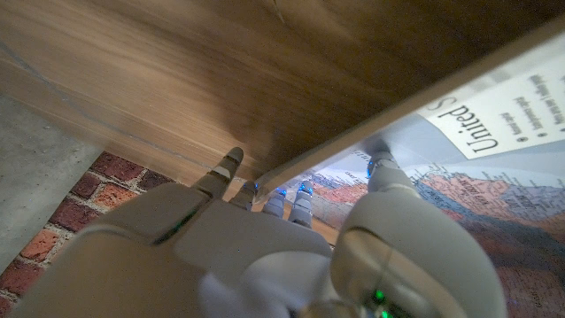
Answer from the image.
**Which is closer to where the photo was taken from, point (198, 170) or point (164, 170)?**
Point (198, 170).

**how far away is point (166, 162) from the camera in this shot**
275mm.

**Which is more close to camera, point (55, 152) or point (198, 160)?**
Point (198, 160).

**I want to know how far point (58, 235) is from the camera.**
476mm.

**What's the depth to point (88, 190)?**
533mm.

